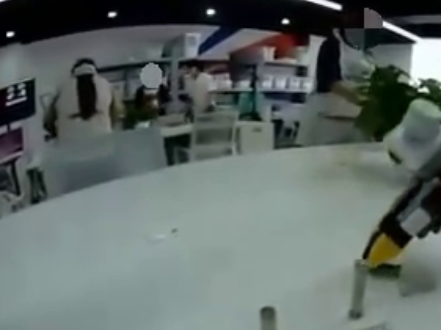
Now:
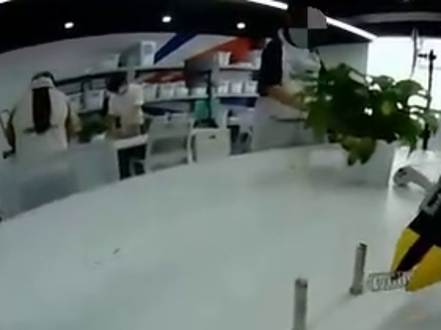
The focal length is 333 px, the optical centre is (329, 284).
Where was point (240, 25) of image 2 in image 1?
[285, 21]
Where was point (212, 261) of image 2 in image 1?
[266, 246]
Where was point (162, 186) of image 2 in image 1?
[209, 174]
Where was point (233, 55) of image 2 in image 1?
[277, 51]
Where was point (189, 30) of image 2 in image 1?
[233, 24]
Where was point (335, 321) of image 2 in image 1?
[384, 306]
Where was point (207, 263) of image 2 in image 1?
[262, 247]
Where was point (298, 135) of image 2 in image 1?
[349, 133]
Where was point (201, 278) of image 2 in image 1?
[256, 261]
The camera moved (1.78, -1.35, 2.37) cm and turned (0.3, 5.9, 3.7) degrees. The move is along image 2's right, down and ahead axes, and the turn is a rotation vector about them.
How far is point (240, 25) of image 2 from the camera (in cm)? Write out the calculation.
Match in image 1: (285, 21)
Lens distortion: too large to triangulate
Estimated depth ≈ 405.7 cm
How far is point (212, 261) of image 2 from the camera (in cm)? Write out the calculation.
Match in image 1: (266, 246)
Lens distortion: too large to triangulate
Estimated depth ≈ 42.5 cm
